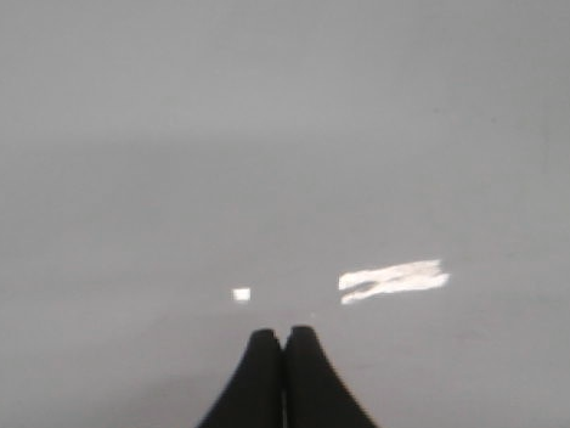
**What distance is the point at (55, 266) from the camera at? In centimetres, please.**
17.0

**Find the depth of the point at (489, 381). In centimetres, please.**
16.2

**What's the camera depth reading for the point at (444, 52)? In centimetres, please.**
16.4

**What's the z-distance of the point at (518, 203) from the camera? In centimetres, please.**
16.3

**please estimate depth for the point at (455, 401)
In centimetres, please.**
16.2

